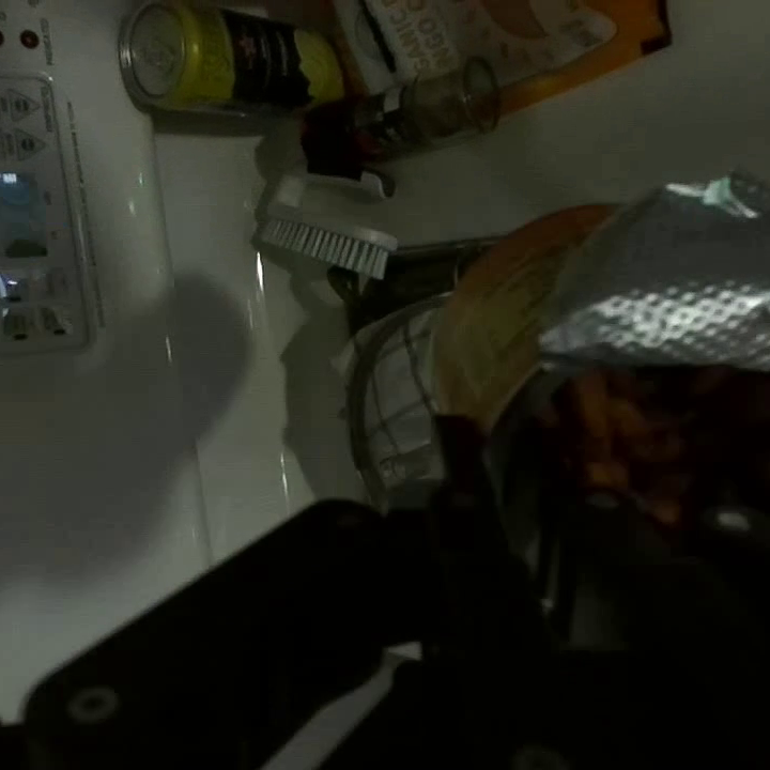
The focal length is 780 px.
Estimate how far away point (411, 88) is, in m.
0.458
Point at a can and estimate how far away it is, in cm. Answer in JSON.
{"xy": [211, 60], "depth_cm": 42.8}
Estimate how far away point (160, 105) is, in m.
0.440
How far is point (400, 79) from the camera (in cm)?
47.8
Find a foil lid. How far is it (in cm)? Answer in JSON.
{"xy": [709, 279], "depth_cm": 14.8}
